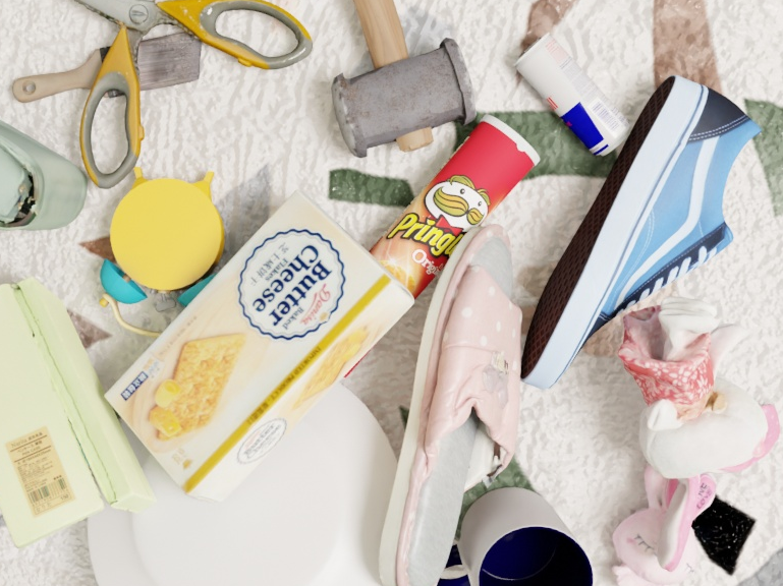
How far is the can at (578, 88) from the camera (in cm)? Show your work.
Edge pixels: (529, 47), (618, 147)
True span across the view ≈ 9.7 cm
Span in the image = √((618 − 529)² + (147 − 47)²) = 134 px
Focal length ≈ 930 px
Depth = focal length × true span / span in the image = 930 × 9.7 / 134 = 67.3 cm
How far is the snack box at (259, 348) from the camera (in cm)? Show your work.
Edge pixels: (361, 245), (158, 462)
True span across the view ≈ 21.2 cm
Span in the image = √((361 − 158)² + (462 − 245)²) = 297 px
Depth = focal length × true span / span in the image = 930 × 21.2 / 297 = 66.4 cm
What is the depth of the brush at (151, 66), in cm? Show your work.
Edge pixels: (12, 92), (200, 54)
True span across the view ≈ 14.7 cm
Span in the image = √((200 − 12)² + (92 − 54)²) = 192 px
Depth = focal length × true span / span in the image = 930 × 14.7 / 192 = 71.2 cm
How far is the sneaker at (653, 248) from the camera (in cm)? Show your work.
Edge pixels: (707, 87), (543, 389)
True span across the view ≈ 24.4 cm
Span in the image = √((707 − 543)² + (389 − 87)²) = 344 px
Depth = focal length × true span / span in the image = 930 × 24.4 / 344 = 66.0 cm
